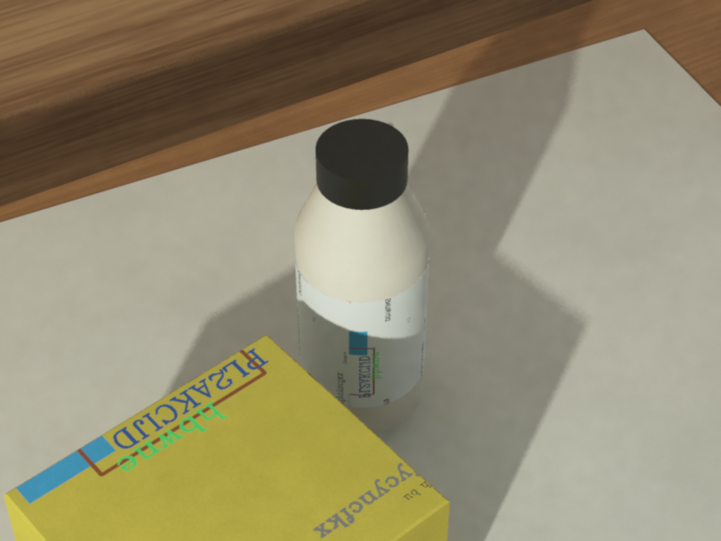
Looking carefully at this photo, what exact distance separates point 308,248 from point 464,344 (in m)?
0.107

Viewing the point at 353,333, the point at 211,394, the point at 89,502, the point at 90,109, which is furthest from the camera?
the point at 90,109

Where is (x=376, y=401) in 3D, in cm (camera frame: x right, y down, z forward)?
(0.6, 4.7, 55.1)

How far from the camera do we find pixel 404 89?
70.6 cm

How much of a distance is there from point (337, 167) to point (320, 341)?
7.3 centimetres

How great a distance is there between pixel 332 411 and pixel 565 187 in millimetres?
218

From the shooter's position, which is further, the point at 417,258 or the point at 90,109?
the point at 90,109

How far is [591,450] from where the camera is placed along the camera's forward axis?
558 mm

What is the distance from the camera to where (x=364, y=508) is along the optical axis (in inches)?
17.77

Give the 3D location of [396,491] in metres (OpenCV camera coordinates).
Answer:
(0.011, 0.065, 0.456)

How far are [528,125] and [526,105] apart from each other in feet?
0.047

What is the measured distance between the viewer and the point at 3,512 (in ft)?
1.768

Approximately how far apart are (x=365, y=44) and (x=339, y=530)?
691mm

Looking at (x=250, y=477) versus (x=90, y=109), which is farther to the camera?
(x=90, y=109)

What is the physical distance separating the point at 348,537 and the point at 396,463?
30mm

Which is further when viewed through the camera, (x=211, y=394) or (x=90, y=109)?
(x=90, y=109)

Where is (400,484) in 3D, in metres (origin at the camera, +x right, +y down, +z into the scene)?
(0.012, 0.063, 0.457)

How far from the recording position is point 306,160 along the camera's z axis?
66.9 centimetres

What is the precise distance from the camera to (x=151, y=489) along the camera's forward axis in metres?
0.456

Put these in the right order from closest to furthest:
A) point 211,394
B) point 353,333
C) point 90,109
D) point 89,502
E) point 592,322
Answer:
point 89,502 < point 211,394 < point 353,333 < point 592,322 < point 90,109

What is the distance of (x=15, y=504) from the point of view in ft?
1.485

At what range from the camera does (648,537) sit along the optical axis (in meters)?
0.531

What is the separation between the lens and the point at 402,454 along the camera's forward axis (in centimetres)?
55.7
